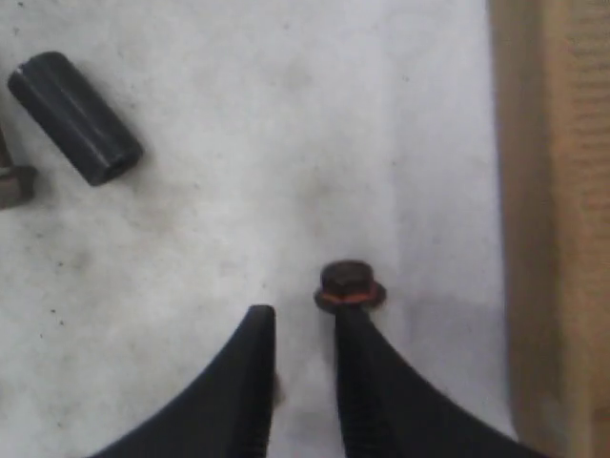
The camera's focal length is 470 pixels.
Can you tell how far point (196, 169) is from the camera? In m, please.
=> 0.14
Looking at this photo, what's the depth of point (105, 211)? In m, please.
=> 0.14
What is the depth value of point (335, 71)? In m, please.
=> 0.14
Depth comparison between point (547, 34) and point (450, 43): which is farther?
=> point (450, 43)
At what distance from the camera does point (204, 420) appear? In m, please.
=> 0.07
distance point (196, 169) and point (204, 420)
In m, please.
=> 0.09
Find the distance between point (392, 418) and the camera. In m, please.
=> 0.07
